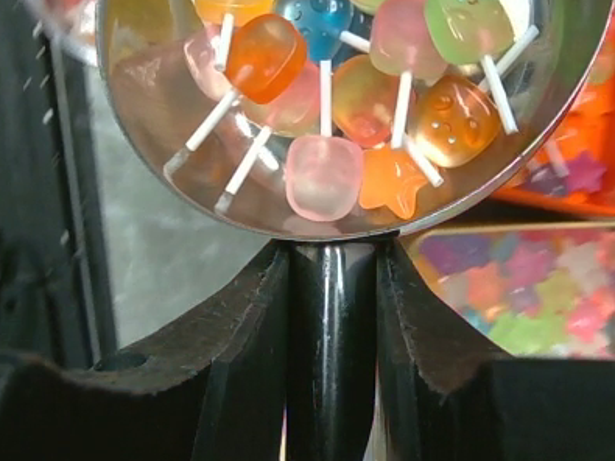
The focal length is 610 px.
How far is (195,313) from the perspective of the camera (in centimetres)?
9.9

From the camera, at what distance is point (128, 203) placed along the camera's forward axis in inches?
11.77

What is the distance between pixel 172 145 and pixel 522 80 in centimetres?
7.4

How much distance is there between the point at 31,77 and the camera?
0.959ft

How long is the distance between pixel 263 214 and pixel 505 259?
0.198 m

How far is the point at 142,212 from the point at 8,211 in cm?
6.1

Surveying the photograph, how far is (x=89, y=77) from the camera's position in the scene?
0.295 meters

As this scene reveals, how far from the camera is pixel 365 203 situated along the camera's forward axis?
0.409ft

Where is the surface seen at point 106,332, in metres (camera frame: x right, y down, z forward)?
(-0.095, 0.048, 0.303)

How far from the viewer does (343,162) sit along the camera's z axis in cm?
12.5

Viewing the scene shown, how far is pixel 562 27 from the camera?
0.385 ft

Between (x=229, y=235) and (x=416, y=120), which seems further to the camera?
(x=229, y=235)

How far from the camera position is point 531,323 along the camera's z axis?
303 mm

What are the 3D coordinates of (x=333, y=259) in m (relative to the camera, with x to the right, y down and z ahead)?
(0.005, 0.006, 0.124)

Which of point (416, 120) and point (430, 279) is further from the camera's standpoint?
point (430, 279)

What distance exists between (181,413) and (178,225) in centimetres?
24.6
